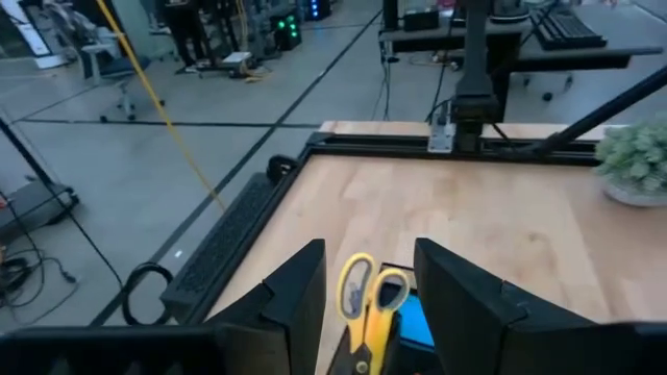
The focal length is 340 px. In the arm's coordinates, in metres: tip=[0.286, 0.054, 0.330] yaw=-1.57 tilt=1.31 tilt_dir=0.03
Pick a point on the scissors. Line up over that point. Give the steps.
Scissors: at (365, 303)
Spot straight below the gripper: below the picture
Error right in the picture ~ -0.008 m
Error up in the picture ~ 0.138 m
Picture right, in the arm's axes = (cos(yaw), sin(yaw)) = (cos(-1.57), sin(-1.57)) = (0.001, -1.000)
Picture up, in the arm's axes = (-sin(yaw), cos(yaw)) = (1.000, 0.001)
Move = error right * picture right + error up * picture up = -0.008 * (0.001, -1.000) + 0.138 * (1.000, 0.001) = (0.138, 0.008) m
New position = tip + move = (0.286, 0.054) + (0.138, 0.008) = (0.424, 0.062) m
Length of the move = sqrt(0.138**2 + 0.008**2) = 0.138 m
Already lined up (within 0.02 m)? 0.138 >= 0.02, so no
